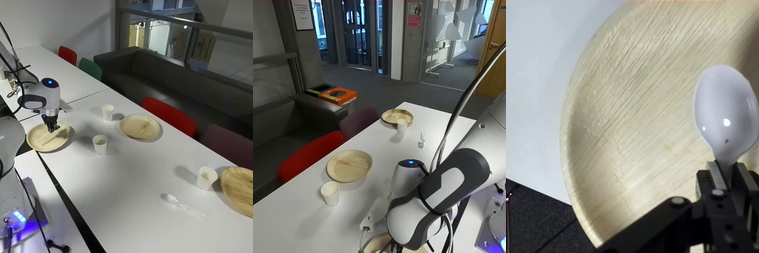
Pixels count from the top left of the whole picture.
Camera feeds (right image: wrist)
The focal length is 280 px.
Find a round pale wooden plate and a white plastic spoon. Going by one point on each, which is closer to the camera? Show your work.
Round pale wooden plate: pixel (605, 123), depth: about 23.4 cm
White plastic spoon: pixel (726, 108), depth: about 16.4 cm
Comparison: 16.4 < 23.4
Closer to the camera: white plastic spoon
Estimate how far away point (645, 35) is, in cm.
19.6
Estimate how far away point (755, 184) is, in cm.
13.9
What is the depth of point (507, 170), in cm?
29.1
